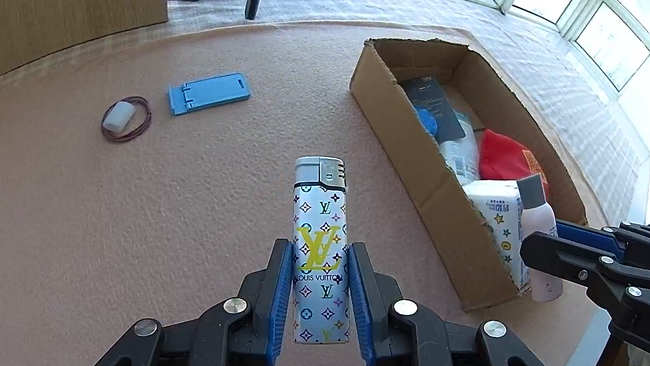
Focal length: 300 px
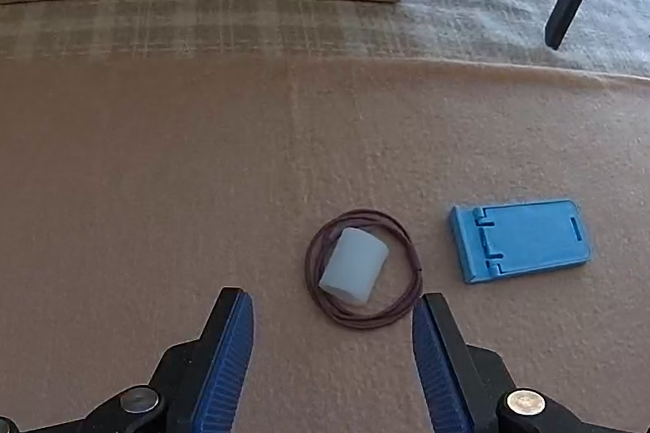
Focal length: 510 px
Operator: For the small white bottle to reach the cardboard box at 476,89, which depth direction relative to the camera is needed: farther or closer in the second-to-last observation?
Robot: farther
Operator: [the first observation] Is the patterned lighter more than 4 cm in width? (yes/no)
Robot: no
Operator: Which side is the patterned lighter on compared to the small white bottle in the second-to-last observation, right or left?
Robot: left
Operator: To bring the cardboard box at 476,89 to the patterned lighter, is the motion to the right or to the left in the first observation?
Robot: left
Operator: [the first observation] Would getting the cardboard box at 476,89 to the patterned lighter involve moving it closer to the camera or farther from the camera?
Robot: closer
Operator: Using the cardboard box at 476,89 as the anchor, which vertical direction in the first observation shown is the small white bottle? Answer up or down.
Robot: down
